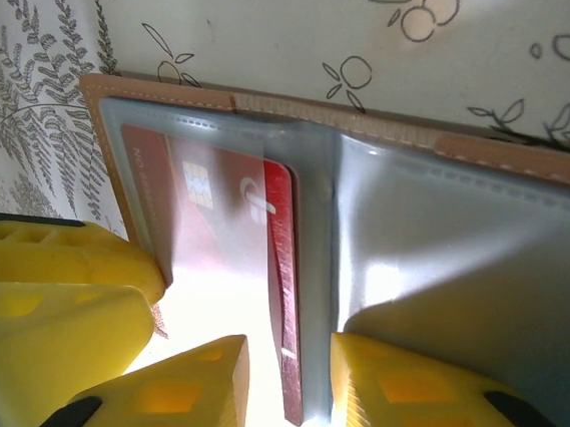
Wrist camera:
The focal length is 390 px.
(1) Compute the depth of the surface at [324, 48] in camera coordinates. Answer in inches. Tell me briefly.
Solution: Roughly 2.7 in.
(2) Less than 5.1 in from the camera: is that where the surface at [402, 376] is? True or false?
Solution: true
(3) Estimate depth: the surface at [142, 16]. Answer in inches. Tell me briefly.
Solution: Maybe 3.7 in.
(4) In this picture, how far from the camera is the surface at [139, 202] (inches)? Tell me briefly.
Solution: Roughly 4.7 in from the viewpoint.
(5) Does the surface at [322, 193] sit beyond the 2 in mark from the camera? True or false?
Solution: true
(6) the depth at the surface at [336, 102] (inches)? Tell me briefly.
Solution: 2.8 in.
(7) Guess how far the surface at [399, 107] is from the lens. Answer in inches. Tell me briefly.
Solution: Looks like 2.6 in.
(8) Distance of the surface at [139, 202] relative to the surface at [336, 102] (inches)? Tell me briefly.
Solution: About 2.9 in.
